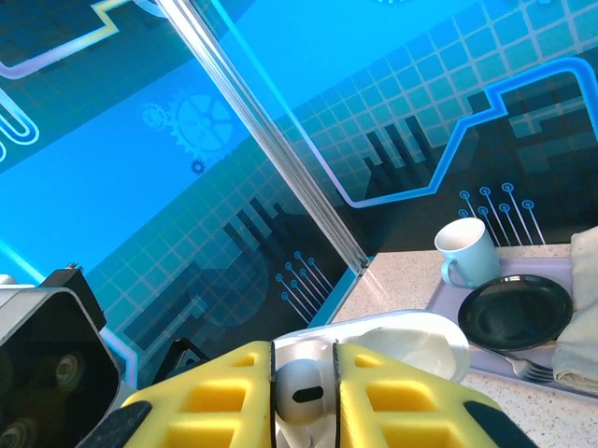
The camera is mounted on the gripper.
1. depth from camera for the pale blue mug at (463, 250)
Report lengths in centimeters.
56.7cm
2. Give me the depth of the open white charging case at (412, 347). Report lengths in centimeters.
9.5cm
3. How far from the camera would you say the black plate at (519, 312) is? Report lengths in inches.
20.7in
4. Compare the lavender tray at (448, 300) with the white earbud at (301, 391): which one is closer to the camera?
The white earbud
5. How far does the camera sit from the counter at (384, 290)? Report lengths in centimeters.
77.6cm
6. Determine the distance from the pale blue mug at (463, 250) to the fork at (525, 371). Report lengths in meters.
0.185m
